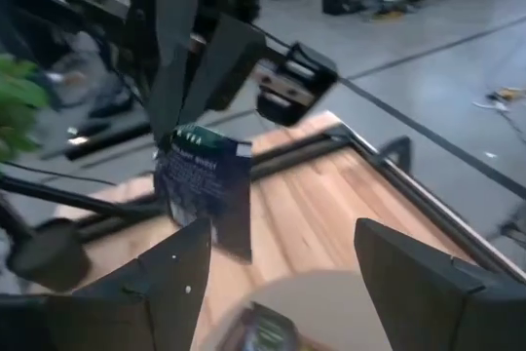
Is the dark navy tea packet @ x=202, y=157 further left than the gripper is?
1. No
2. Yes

2

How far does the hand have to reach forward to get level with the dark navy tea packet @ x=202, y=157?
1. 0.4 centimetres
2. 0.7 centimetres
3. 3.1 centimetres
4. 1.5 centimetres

3

